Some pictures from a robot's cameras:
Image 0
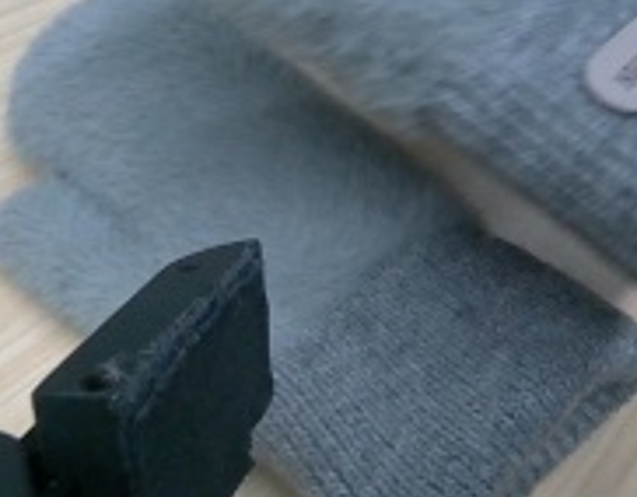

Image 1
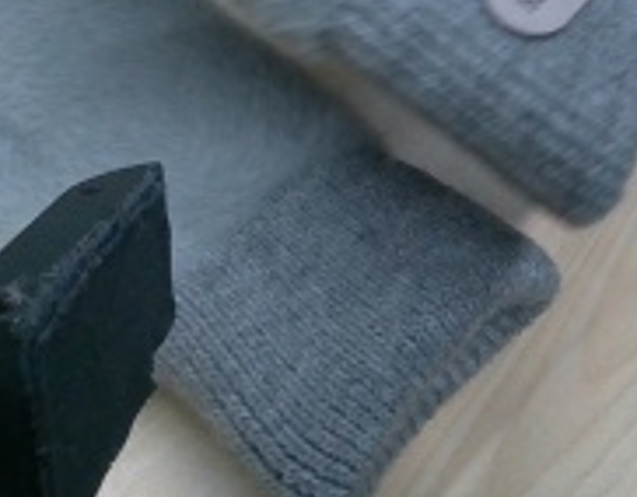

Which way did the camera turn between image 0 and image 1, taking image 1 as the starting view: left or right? Left.
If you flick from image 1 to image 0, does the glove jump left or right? Right.
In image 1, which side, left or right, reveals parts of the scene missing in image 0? Right.
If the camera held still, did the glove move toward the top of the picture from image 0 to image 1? Yes.
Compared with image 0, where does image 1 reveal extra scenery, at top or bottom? Bottom.
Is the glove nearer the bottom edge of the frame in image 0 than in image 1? Yes.
